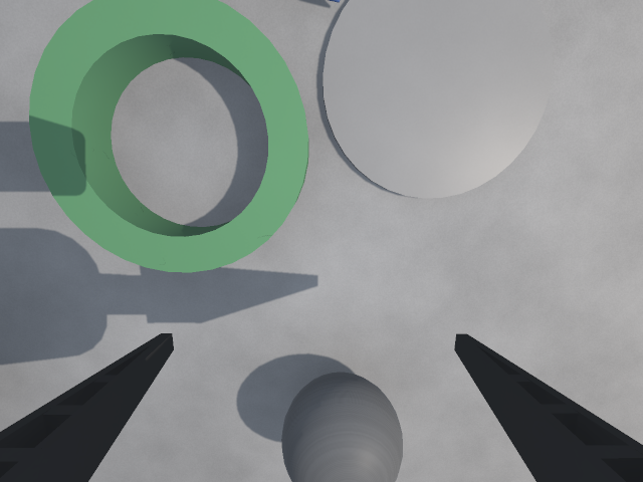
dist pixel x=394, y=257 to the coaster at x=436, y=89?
about 8 centimetres
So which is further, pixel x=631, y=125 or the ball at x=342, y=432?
pixel x=631, y=125
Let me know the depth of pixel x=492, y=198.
about 15 centimetres
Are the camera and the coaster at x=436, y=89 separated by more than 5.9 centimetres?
yep
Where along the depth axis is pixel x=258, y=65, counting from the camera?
about 12 centimetres
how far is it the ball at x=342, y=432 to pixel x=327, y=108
about 14 centimetres
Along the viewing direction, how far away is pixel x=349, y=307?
about 17 centimetres
